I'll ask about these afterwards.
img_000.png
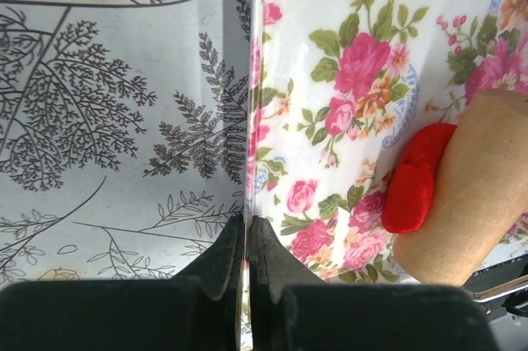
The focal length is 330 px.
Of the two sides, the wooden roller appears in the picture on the right.
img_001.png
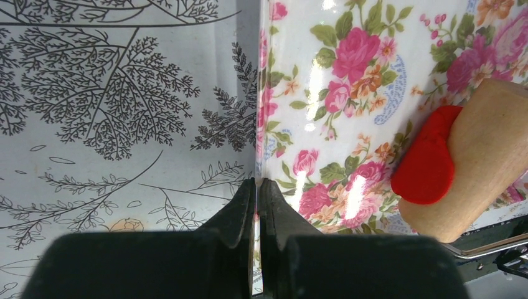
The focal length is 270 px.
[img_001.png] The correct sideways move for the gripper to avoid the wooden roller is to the left.
